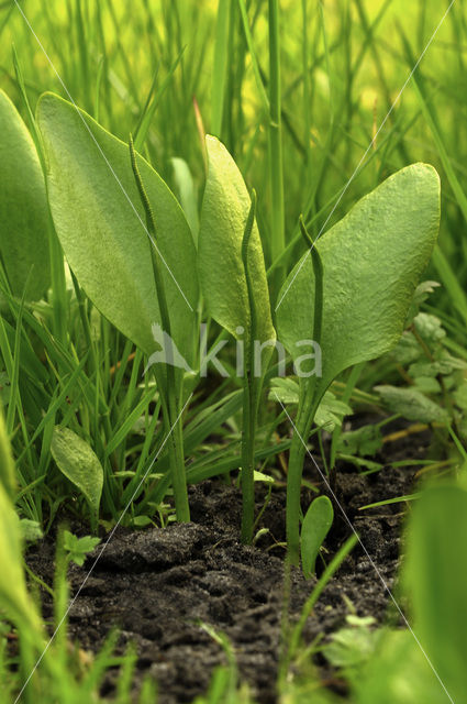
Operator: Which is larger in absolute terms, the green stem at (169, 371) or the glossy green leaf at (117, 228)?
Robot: When sizing up the green stem at (169, 371) and the glossy green leaf at (117, 228), the larger one is the green stem.
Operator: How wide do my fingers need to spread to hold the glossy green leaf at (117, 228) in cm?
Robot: The glossy green leaf at (117, 228) is approximately 3.1 centimetres in width.
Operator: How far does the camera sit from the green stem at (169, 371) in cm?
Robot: The estimated depth of the green stem at (169, 371) from the camera is 30.1 centimetres.
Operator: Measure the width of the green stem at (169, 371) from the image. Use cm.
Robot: The width of the green stem at (169, 371) is 0.4 centimetres.
